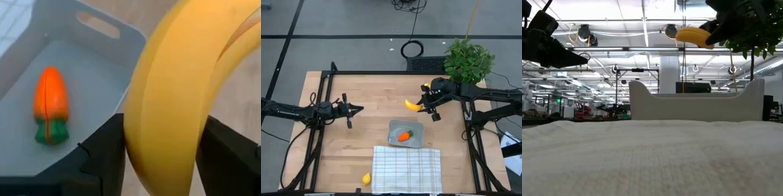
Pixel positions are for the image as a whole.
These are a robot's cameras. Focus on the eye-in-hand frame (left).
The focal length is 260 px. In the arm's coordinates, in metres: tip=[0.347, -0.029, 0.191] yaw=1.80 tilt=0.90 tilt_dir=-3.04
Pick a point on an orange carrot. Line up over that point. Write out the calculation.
Orange carrot: at (51, 101)
Where the gripper would land: (158, 122)
Gap right in the picture ≈ -0.075 m
Gap up in the picture ≈ 0.076 m
Picture right, in the arm's axes = (cos(yaw), sin(yaw)) = (cos(1.80), sin(1.80)) = (-0.227, 0.974)
Picture up, in the arm's axes = (-sin(yaw), cos(yaw)) = (-0.974, -0.227)
Move = gap right · picture right + gap up · picture up = -0.075 · (-0.227, 0.974) + 0.076 · (-0.974, -0.227) = (-0.057, -0.090) m
Target = tip + move = (0.347, -0.029) + (-0.057, -0.090) = (0.290, -0.119) m
Distance to move = √((-0.057)² + (-0.090)²) = 0.107 m
Lined up already (within 0.02 m)? 0.107 ≥ 0.02, so no
